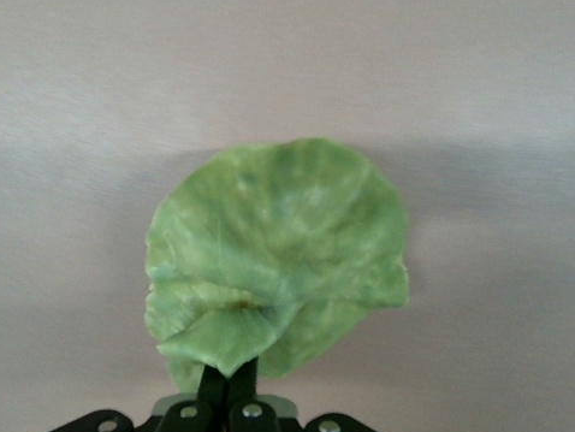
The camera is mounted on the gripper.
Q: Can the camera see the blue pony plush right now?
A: No.
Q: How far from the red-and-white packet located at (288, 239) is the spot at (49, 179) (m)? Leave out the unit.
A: Not in this picture.
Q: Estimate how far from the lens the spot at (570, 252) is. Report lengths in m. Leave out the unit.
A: 0.214
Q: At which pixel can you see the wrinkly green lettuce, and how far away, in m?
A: (276, 256), 0.150 meters
